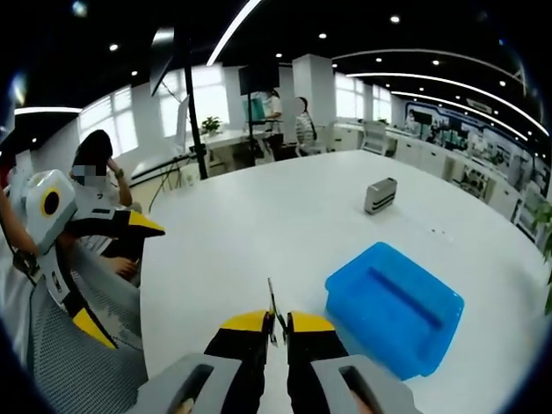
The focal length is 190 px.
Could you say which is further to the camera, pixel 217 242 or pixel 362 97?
pixel 362 97

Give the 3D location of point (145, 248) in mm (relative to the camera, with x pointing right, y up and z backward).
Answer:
(-290, -86, -332)

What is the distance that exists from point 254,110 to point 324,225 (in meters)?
1.63

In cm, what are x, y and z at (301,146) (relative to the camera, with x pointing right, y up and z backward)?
(29.2, 71.5, -209.5)

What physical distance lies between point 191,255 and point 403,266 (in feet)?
1.15

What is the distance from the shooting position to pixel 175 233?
376 mm

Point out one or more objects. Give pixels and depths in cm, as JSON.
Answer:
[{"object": "blue container", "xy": [393, 317], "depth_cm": 17.3}]

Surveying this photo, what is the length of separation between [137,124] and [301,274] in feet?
15.32

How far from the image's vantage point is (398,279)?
0.684ft

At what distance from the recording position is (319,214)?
16.10 inches

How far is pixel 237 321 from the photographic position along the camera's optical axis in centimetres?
8.1

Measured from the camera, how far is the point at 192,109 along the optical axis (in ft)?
2.36

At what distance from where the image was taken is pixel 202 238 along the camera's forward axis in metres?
0.35

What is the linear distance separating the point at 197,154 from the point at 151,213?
421mm

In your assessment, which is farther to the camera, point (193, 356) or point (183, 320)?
point (183, 320)

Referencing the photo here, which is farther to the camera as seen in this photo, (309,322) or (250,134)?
(250,134)

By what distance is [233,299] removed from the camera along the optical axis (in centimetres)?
22.8

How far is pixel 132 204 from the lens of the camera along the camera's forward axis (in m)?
0.83
